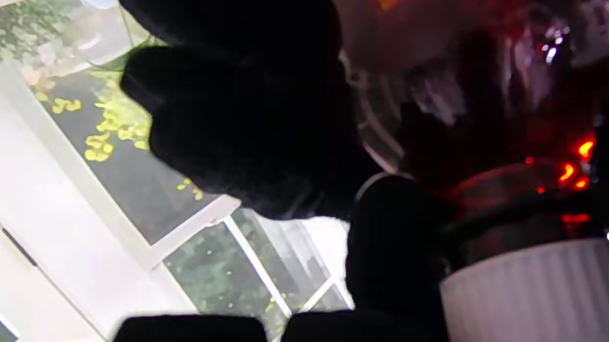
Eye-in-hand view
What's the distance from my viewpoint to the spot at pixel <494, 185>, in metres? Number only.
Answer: 0.087
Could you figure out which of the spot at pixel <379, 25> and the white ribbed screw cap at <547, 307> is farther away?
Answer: spot at pixel <379, 25>
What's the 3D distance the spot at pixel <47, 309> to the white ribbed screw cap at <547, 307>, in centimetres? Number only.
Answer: 48.1
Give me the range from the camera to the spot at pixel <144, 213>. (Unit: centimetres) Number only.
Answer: 54.4
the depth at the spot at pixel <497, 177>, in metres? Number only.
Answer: 0.087
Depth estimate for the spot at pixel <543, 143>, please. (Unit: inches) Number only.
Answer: 3.4
